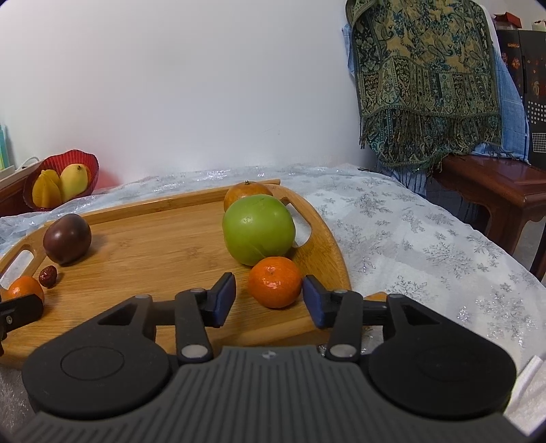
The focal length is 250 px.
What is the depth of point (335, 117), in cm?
64.8
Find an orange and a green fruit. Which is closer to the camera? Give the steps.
Orange: at (275, 277), depth ≈ 16.2 cm
Green fruit: at (258, 228), depth ≈ 18.7 cm
Compare the depths: 16.2 < 18.7
Closer: orange
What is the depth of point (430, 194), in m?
0.589
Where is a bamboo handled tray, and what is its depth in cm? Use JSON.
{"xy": [160, 248], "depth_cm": 24.7}
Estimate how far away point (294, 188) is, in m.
0.414
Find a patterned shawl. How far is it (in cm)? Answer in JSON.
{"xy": [425, 63], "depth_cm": 50.6}
